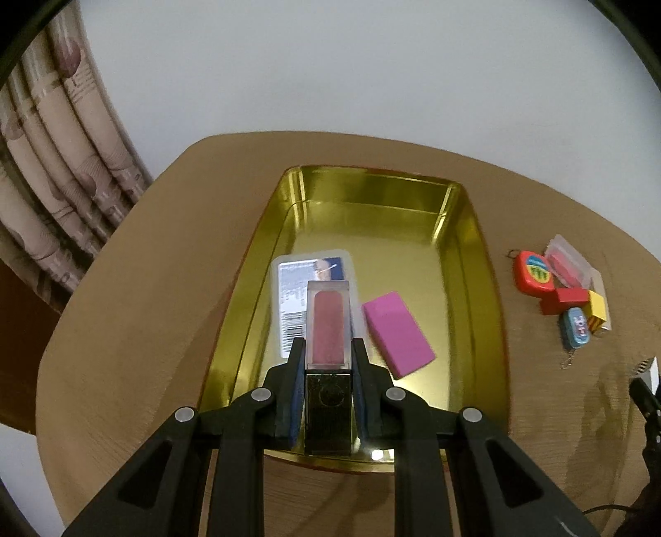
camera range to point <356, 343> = 10.9cm.
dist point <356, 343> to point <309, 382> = 2.8cm.
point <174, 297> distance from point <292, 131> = 33.1cm.
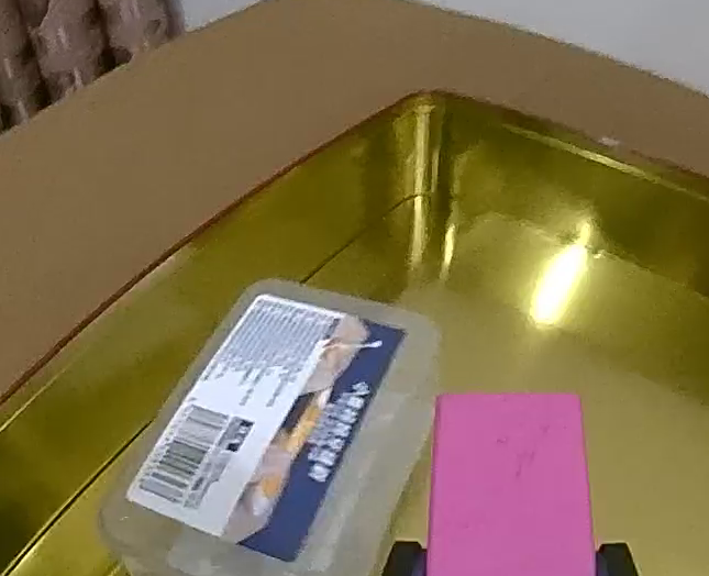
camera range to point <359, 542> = 15.8cm.
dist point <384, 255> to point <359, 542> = 13.4cm.
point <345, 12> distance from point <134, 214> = 26.7cm.
